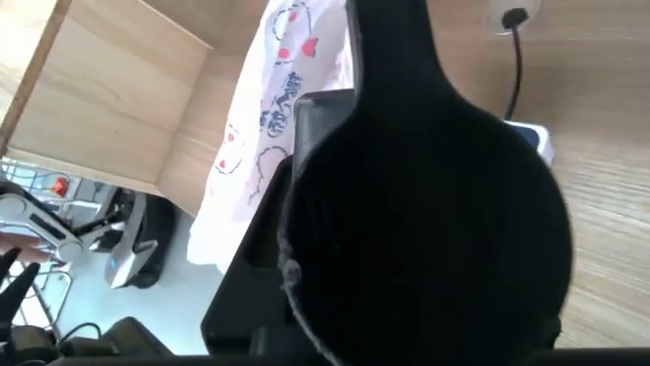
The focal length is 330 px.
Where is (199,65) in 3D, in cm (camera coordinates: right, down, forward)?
(-26.4, -24.5, 70.8)

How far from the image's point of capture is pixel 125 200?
1.89 m

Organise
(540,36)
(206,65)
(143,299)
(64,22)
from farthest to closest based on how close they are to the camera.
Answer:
(143,299), (206,65), (64,22), (540,36)

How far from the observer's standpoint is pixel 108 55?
1.929ft

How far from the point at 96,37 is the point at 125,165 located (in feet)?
0.77

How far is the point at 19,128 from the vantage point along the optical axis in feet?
1.75

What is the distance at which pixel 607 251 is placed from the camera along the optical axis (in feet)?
0.88

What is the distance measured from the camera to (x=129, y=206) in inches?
72.51

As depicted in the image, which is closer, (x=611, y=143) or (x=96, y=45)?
(x=611, y=143)

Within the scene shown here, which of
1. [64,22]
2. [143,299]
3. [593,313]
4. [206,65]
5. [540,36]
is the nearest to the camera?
[593,313]

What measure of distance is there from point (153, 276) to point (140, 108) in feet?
4.72

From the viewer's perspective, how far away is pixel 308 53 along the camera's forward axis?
1.422ft

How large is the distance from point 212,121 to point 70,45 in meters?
0.25

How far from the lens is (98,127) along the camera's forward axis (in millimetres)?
611

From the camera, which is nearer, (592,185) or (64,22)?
(592,185)

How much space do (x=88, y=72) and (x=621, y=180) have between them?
0.75 meters

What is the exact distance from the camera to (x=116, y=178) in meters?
0.66

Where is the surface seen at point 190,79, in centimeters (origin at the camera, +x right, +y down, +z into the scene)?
(-28.1, -21.3, 70.3)

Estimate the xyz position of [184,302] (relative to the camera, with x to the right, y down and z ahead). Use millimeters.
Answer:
(-691, 604, 1648)

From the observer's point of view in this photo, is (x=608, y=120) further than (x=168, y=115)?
No

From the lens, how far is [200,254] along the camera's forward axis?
14.28 inches

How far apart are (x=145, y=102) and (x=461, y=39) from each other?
0.58 meters

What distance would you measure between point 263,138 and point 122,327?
42.1 cm
